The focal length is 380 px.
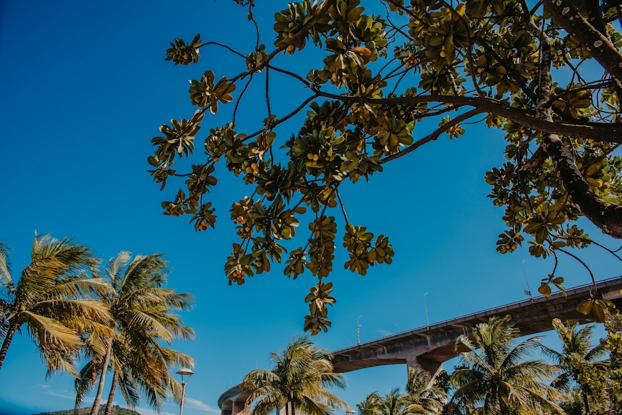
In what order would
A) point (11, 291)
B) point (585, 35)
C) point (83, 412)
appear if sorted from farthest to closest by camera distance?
1. point (83, 412)
2. point (11, 291)
3. point (585, 35)

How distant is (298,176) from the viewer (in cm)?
172

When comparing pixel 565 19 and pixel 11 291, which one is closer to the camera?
pixel 565 19

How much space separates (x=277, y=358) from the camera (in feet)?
47.1

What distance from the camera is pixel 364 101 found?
1718mm

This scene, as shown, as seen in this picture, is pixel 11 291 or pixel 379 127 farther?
pixel 11 291

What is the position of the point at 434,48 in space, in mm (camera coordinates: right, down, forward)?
(599, -773, 1854)

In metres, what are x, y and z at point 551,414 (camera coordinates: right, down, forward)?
(6.73, 5.80, 10.70)

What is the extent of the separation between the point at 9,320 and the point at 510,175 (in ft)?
36.7

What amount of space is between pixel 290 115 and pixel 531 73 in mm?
1612

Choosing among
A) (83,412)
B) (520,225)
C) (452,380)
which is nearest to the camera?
(520,225)

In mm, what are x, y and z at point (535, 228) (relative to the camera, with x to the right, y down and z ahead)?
(1180, 111, 2010)

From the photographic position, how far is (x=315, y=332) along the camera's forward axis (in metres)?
1.78

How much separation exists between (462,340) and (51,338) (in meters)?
12.1

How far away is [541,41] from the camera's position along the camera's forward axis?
2143 millimetres

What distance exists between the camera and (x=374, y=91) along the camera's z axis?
80.2 inches

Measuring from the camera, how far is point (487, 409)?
1182cm

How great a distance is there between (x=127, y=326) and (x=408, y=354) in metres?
16.7

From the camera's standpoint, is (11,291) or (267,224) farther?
(11,291)

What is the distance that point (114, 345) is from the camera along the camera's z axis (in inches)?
467

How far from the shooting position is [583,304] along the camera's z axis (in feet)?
6.00

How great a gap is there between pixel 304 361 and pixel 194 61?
1367cm

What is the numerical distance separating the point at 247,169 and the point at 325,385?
49.5 ft
